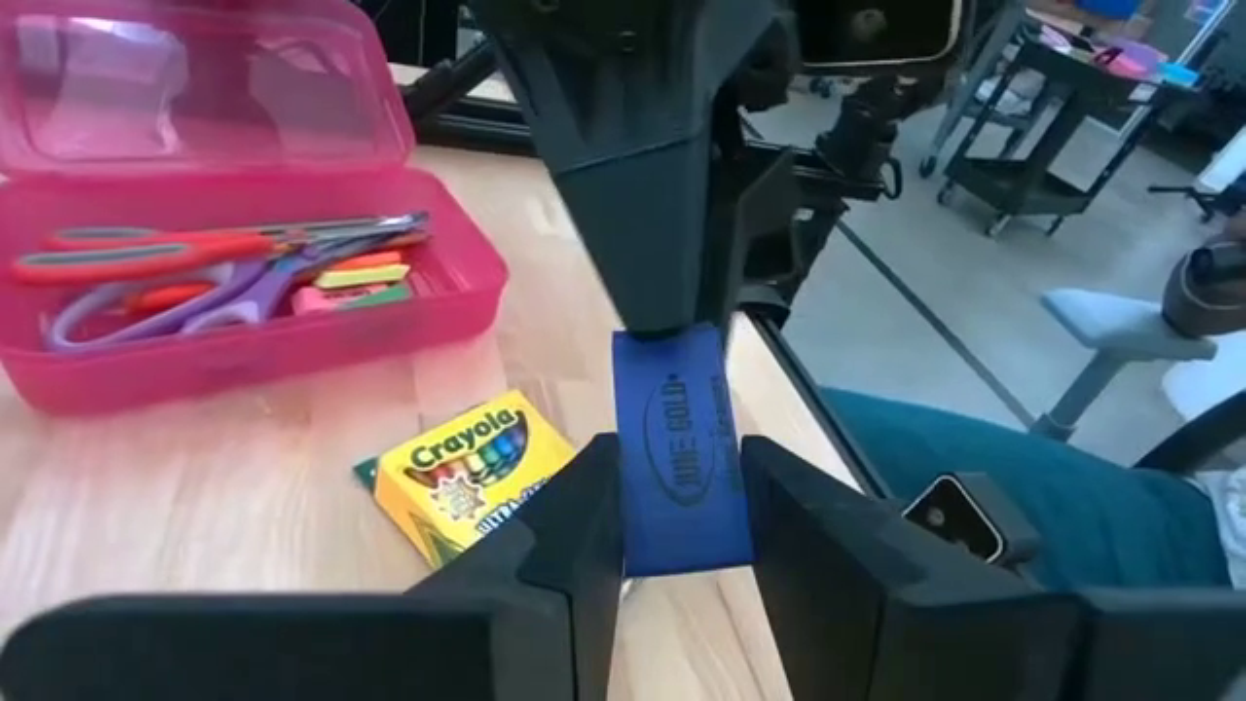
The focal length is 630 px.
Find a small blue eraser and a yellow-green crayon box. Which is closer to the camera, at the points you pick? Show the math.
Small blue eraser: pixel (686, 507), depth: about 10.4 cm
Yellow-green crayon box: pixel (456, 478), depth: about 25.4 cm
Compare the depths: 10.4 < 25.4
Answer: small blue eraser
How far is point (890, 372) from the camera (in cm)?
202.0
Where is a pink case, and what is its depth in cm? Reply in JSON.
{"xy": [201, 113], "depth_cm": 36.8}
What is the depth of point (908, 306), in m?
2.39
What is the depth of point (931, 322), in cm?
235.1
